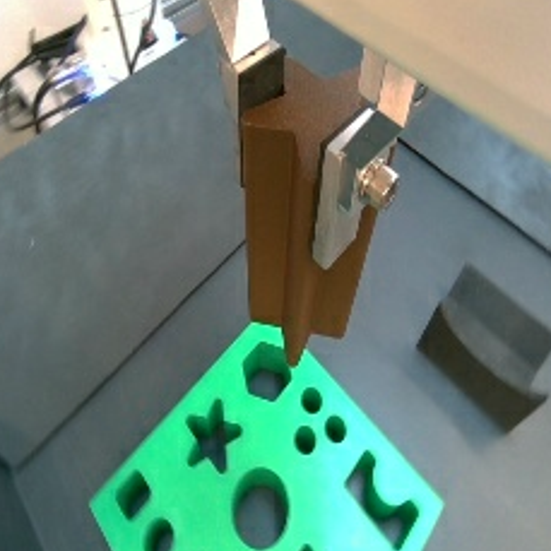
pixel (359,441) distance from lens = 36.9 cm.
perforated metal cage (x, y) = Not found.
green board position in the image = (174,487)
